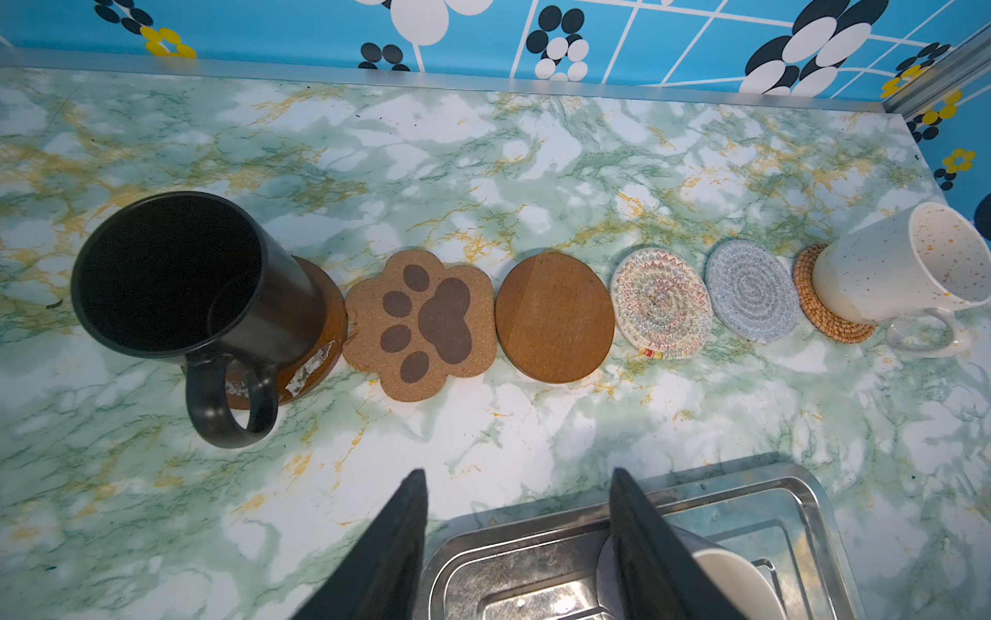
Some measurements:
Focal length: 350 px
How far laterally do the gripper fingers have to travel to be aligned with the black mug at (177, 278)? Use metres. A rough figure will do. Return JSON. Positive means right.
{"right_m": -0.21}
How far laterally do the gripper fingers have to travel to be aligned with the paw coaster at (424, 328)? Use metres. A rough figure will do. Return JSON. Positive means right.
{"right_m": -0.07}
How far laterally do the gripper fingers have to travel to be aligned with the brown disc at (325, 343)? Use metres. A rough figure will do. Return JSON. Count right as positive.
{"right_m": -0.14}
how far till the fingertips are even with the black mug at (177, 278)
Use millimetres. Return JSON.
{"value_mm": 130}
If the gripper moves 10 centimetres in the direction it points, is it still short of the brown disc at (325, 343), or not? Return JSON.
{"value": true}
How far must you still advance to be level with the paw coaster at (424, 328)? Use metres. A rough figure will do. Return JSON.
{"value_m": 0.18}
